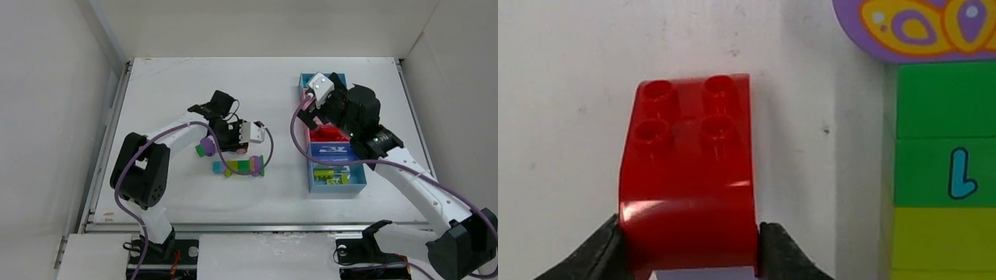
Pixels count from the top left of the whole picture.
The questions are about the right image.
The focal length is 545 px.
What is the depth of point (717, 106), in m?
0.14
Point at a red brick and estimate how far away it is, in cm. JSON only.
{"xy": [688, 165], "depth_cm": 13.2}
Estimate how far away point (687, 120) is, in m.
0.14
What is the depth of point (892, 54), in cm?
13.3
